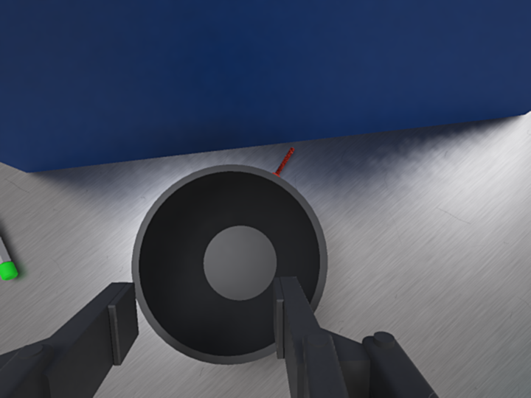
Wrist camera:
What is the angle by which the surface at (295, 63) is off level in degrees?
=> 90
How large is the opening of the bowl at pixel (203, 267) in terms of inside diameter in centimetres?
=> 8.5
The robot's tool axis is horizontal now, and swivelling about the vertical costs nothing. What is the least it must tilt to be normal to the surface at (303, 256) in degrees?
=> 29
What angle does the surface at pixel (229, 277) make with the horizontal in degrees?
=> 0
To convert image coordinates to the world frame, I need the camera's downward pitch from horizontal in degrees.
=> 77
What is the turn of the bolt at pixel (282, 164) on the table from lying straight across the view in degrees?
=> 59
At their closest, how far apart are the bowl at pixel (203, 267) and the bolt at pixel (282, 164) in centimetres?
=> 2.2
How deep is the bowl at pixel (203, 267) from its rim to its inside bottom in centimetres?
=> 4.5
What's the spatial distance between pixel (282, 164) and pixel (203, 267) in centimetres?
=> 8.0
